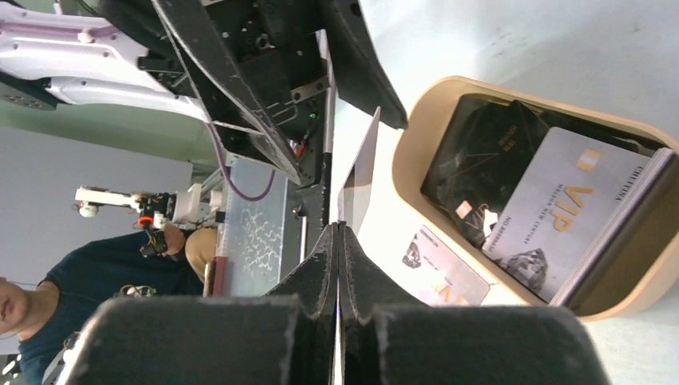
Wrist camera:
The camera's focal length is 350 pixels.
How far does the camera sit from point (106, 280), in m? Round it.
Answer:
1.07 metres
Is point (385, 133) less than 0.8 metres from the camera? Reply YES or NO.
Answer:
YES
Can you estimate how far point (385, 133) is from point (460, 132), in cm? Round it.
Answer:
13 centimetres
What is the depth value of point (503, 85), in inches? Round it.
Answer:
10 inches
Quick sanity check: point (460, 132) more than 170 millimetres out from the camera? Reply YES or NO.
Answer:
YES
